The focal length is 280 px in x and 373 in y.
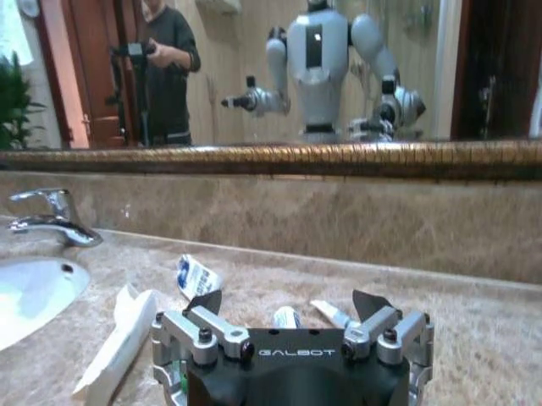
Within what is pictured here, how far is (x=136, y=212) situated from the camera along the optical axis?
736mm

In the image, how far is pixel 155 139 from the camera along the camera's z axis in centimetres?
175.0

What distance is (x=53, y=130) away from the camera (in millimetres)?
1625

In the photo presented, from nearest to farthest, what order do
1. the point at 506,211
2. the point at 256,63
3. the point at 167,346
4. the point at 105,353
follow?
the point at 167,346 < the point at 105,353 < the point at 506,211 < the point at 256,63

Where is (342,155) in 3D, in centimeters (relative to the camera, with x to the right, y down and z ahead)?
(12.4, -7.2, 49.6)

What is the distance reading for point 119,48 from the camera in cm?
161.2

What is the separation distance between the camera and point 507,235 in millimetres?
435

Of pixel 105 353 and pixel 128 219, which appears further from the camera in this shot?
pixel 128 219

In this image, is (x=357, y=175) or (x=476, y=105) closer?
(x=357, y=175)

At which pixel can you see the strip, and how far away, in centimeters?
(116, 341), 34.7 centimeters

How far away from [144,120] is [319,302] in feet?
5.210

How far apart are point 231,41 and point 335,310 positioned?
9.693 ft

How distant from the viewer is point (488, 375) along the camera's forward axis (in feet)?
1.051

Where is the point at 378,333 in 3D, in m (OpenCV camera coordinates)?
(0.049, 0.044, 0.130)

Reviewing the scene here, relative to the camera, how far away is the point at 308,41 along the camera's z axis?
4.093 ft

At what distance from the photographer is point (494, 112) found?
4.117 feet

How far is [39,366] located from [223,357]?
0.422 metres

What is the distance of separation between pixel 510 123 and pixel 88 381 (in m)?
1.483
